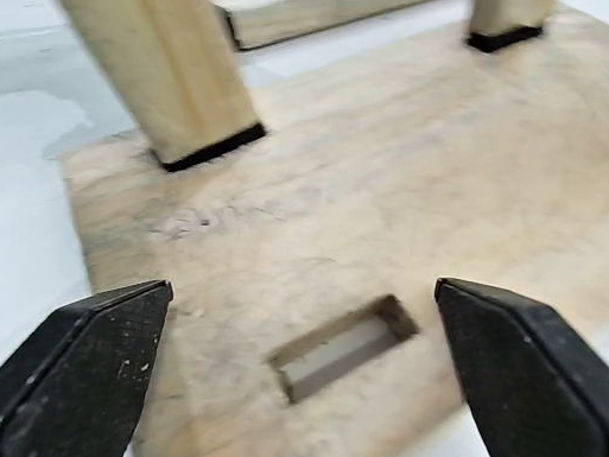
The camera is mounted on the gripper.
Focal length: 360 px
**For this image, determine the depth of the spot at pixel column 501, row 336.**
Roughly 0.066 metres.

**Compute the norm of the vector from the spot at pixel column 501, row 336 to the spot at pixel column 69, row 4.**
Roughly 0.131 metres.

**How do the spot at pixel column 313, row 81 and the spot at pixel column 69, row 4 compare, which is closer to the camera?**
The spot at pixel column 69, row 4.

**What distance is the spot at pixel column 177, row 433 from the camera at?**
Roughly 0.078 metres.

**Give the depth of the spot at pixel column 252, row 227 relative to the camera.**
Roughly 0.116 metres.

**How far from the spot at pixel column 252, row 227 is the spot at pixel column 554, row 224?**
Roughly 0.093 metres.

